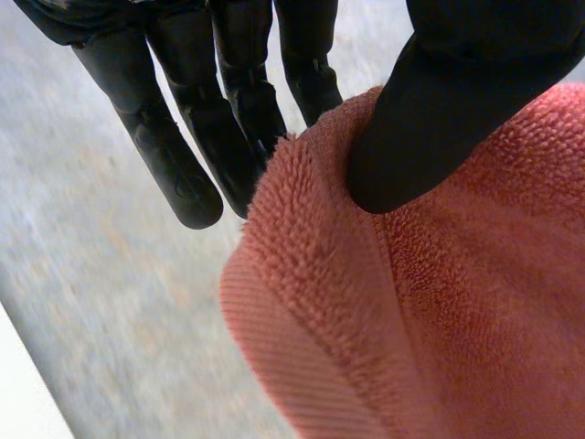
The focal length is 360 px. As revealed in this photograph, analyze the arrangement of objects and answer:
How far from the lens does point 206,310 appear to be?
0.66 meters

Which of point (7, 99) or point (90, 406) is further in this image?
point (7, 99)

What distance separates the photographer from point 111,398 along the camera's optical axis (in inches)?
24.25

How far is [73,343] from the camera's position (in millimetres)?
633

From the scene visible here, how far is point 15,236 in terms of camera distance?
0.67 metres

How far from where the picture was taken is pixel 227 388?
0.63 meters

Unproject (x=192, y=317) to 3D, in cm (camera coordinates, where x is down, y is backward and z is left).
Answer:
(17.4, -65.3, 18.4)

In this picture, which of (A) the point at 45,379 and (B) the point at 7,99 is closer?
(A) the point at 45,379

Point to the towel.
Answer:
(439, 303)

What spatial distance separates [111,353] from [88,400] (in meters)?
0.08

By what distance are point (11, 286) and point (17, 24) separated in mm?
567

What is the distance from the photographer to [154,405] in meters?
0.62

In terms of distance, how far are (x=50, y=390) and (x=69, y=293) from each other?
164mm

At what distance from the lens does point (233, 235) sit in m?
0.69

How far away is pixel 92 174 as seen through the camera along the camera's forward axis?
2.310 feet

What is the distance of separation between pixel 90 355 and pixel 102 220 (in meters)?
0.24

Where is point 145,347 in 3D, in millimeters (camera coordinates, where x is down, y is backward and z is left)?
(224, -637, 264)

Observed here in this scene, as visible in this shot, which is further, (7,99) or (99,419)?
(7,99)
